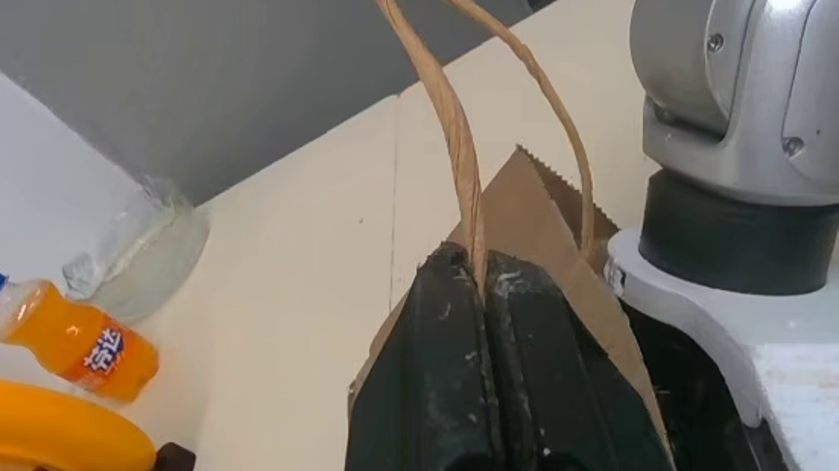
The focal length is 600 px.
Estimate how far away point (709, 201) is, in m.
0.158
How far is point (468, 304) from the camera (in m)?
0.076
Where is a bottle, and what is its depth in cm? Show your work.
Pixel: (70, 336)
Edges: (41, 365), (75, 302)
Apparent size = √((75 - 41)² + (365 - 302)²) = 72 px
Actual size ≈ 5.3 cm
Depth = focal length × actual size / apparent size = 600 × 5.3 / 72 = 44.2 cm
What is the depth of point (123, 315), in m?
0.591
